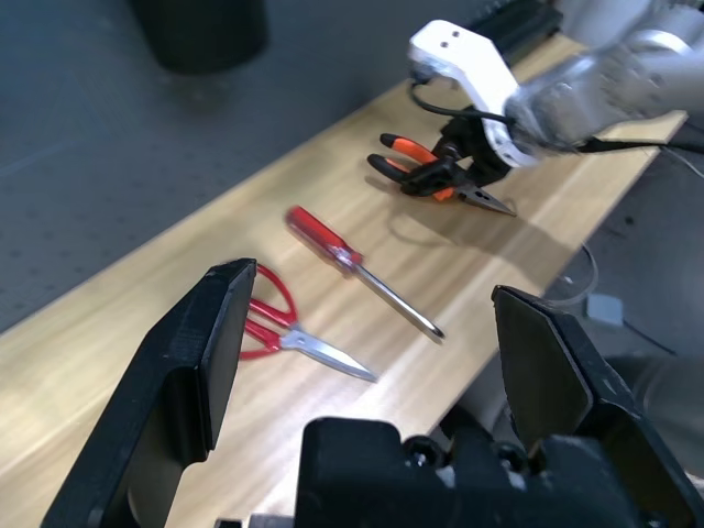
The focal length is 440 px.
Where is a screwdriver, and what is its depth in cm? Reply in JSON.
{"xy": [304, 224], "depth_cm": 40.7}
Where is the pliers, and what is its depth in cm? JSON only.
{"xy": [438, 178], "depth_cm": 38.5}
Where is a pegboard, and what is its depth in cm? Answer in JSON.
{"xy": [118, 145], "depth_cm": 30.2}
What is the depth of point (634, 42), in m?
0.251
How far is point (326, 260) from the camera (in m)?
0.401
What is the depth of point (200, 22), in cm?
19.9
